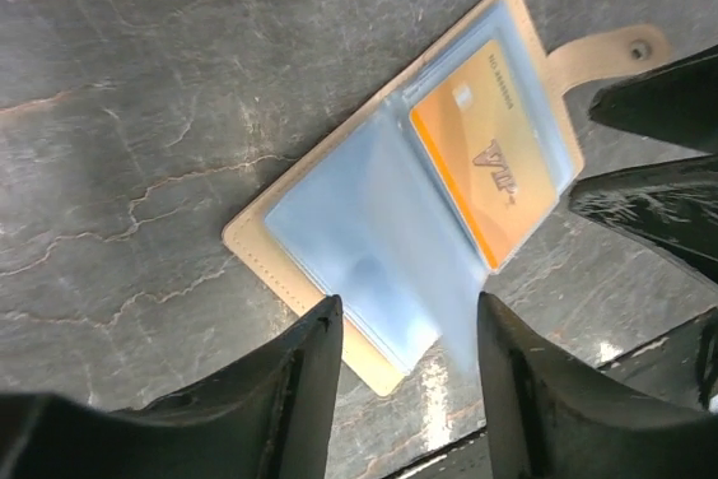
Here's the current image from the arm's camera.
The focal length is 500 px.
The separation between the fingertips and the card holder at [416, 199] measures 6.8 centimetres.
